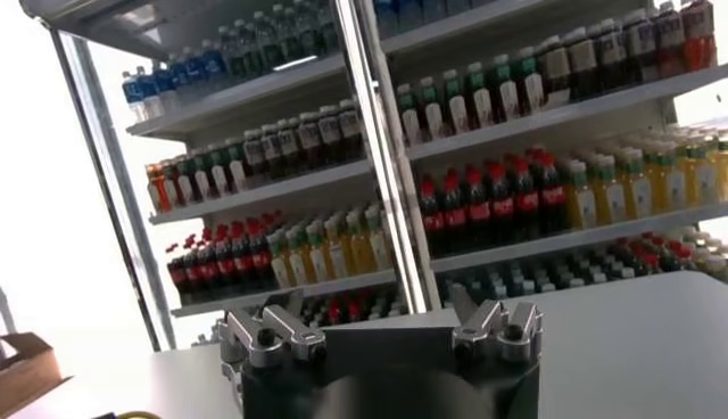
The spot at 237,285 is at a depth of 135.4 cm.
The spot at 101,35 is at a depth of 136.7 cm.
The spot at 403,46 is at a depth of 111.8 cm.
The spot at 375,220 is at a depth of 121.1 cm.
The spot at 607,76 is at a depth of 105.6 cm.
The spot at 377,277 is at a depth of 120.2 cm.
